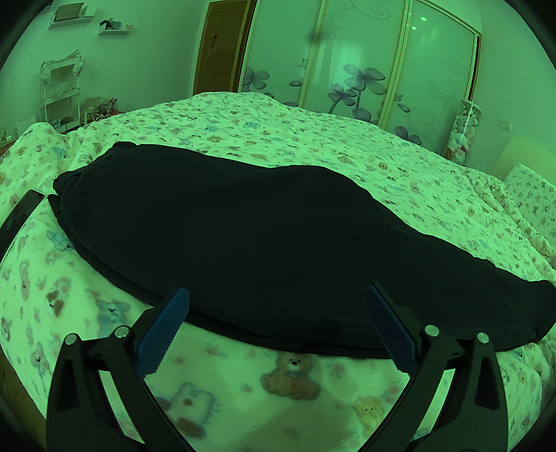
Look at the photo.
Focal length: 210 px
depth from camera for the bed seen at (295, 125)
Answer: 0.703 m
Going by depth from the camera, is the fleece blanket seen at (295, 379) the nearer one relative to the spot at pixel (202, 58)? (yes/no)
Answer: yes
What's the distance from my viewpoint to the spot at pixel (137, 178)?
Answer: 0.213 m
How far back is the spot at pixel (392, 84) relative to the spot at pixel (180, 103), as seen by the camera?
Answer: 0.884 m
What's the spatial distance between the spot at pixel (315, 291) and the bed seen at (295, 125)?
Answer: 0.687 m
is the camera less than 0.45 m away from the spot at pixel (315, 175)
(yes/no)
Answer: yes
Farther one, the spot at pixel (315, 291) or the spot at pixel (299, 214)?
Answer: the spot at pixel (299, 214)
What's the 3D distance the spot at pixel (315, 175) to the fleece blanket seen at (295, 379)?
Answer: 0.235 m
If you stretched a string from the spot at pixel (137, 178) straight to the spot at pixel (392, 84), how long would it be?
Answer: 2.262 m
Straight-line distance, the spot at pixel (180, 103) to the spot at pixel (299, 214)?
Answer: 0.707 m
